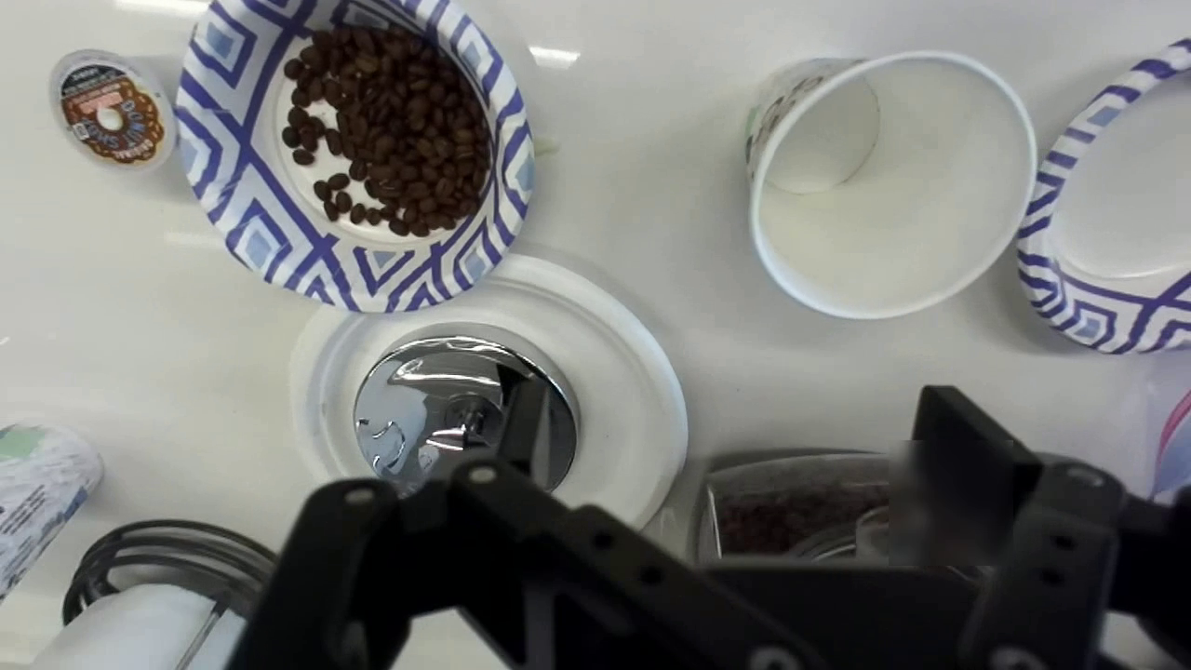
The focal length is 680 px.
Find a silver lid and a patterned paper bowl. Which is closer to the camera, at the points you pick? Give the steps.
Silver lid: at (435, 389), depth ≈ 38.1 cm
Patterned paper bowl: at (369, 271), depth ≈ 33.0 cm
Depths: 33.0 < 38.1
Closer: patterned paper bowl
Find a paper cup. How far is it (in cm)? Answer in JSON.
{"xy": [890, 154], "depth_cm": 30.4}
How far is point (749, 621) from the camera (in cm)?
7.4
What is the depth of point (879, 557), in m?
0.29
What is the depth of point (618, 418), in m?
0.40
